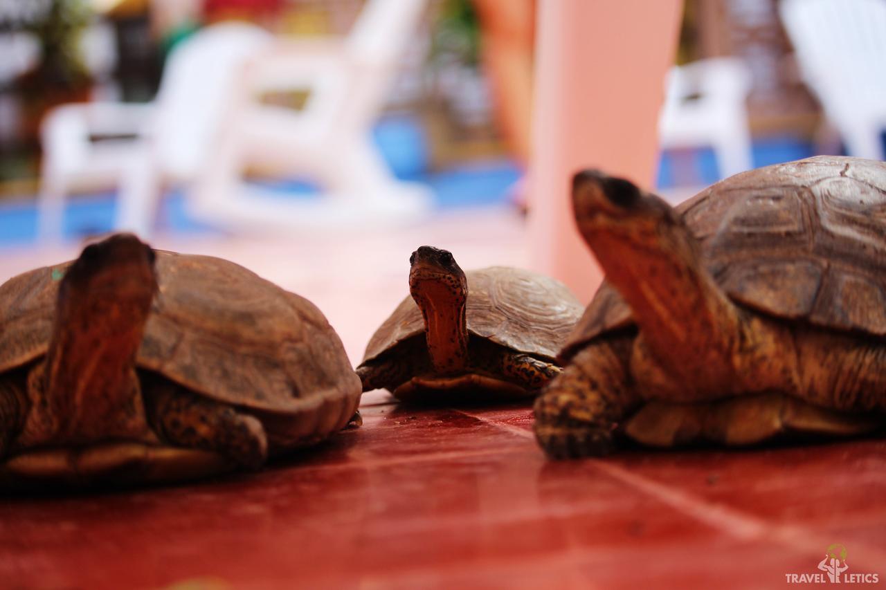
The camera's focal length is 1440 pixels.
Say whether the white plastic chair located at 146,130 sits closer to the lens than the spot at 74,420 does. Nope
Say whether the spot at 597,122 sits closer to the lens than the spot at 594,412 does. Nope
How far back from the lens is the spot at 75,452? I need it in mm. The camera is separated from the spot at 75,452 by 928 millimeters.
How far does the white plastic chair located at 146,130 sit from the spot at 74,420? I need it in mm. The actual distance between the spot at 74,420 and the white plastic chair located at 146,130 is close to 3143 millimeters.
